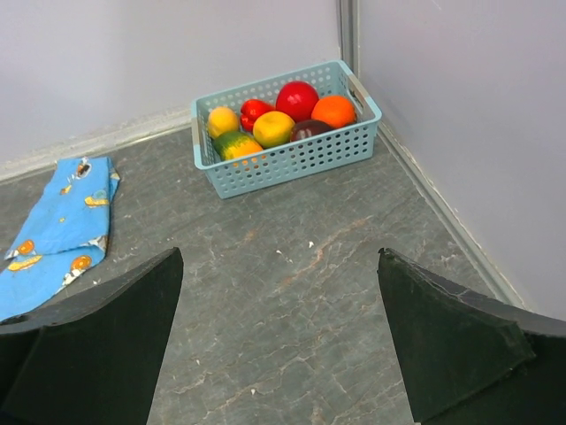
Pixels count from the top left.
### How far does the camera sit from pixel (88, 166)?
67.9cm

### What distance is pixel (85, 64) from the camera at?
65.3cm

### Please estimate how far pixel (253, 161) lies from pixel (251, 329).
24.6cm

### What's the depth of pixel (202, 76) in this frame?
72.5cm

